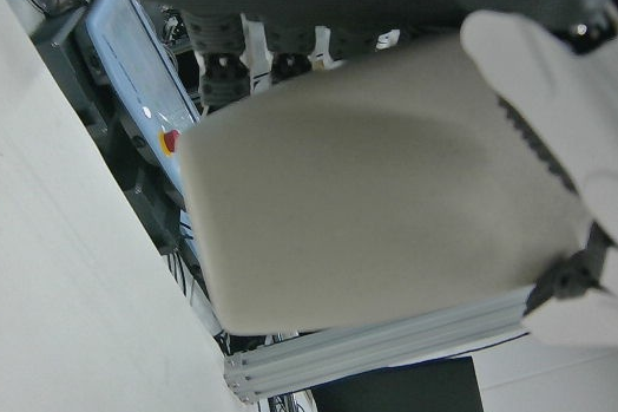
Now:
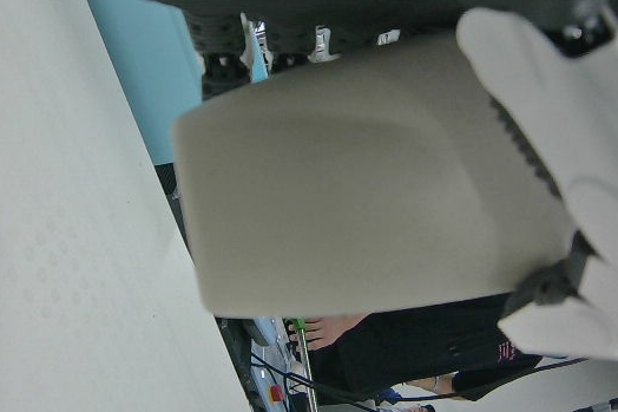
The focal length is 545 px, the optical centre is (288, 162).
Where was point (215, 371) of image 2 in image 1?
[111, 227]
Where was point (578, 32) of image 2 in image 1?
on the gripper
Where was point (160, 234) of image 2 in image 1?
[15, 69]
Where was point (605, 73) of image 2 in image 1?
moved
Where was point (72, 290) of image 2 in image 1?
out of view
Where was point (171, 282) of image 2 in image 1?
[35, 124]
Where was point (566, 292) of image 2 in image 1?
on the gripper
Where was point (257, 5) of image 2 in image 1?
on the gripper
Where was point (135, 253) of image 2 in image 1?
out of view
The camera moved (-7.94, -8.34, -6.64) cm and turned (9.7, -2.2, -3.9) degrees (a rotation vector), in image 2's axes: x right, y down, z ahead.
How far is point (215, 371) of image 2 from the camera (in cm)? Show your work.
In image 1: (111, 227)
Lens distortion: small
Without the rotation = (111, 227) rotated by (-9.7, 2.2, 3.9) degrees = (121, 310)
Shift in x = 121 - 215 = -94 px
Pixels from centre = 121 - 288 = -167 px
Depth = (focal length × move right - pixels from centre × move ahead) / shift = (545 × (-7.94) - (-167) × (-6.64)) / (-94) = (-4327.3 - 1108.88) / (-94) = -5436.18 / (-94) = 57.8 cm
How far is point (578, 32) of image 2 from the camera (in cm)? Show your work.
In image 1: it moves with the camera, so can't triangulate
Depth ≈ 7.5 cm
